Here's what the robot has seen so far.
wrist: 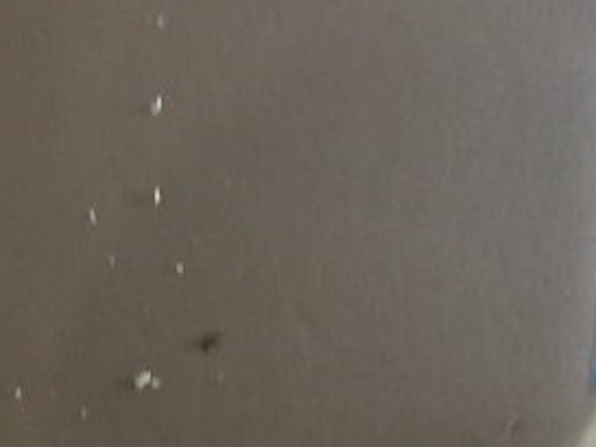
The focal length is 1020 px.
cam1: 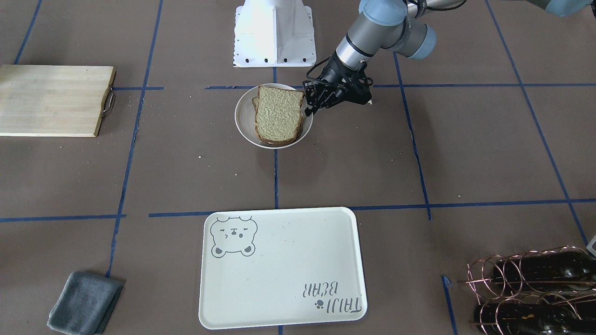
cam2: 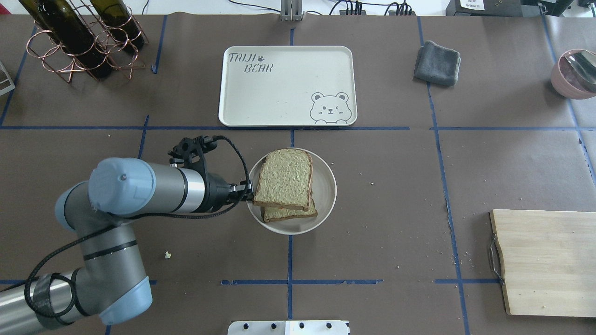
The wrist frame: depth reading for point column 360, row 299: 24 cm.
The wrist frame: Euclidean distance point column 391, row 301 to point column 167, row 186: 6 cm.
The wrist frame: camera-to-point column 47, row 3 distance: 22 cm.
